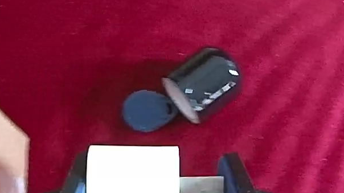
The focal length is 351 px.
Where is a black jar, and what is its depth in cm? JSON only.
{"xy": [206, 84], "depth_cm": 19.7}
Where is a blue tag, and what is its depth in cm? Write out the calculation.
Pixel: (145, 110)
Edge pixels: (131, 93), (161, 128)
Size in pixels = √((161 - 131)² + (128 - 93)²) = 46 px
Physical size ≈ 2.9 cm
Depth = focal length · physical size / size in pixels = 351 · 2.9 / 46 = 22.1 cm
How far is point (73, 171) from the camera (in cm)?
10.4
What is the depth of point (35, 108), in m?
0.22
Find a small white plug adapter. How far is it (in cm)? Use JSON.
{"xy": [134, 184], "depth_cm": 10.6}
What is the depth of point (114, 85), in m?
0.23
